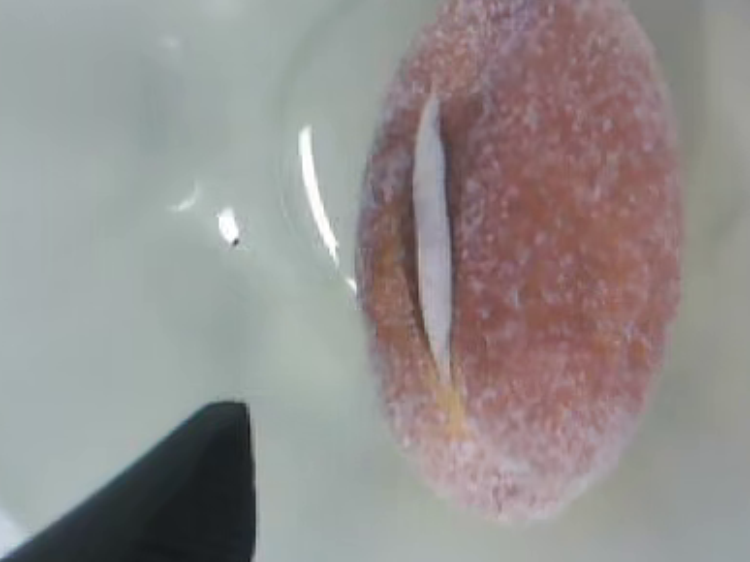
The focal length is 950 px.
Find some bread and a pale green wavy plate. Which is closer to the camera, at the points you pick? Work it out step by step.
Bread: at (522, 241), depth: about 16.0 cm
Pale green wavy plate: at (72, 171), depth: about 19.2 cm
Depths: 16.0 < 19.2
Closer: bread
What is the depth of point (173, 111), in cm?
21.0
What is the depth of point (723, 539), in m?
0.233
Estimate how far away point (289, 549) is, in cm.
22.8
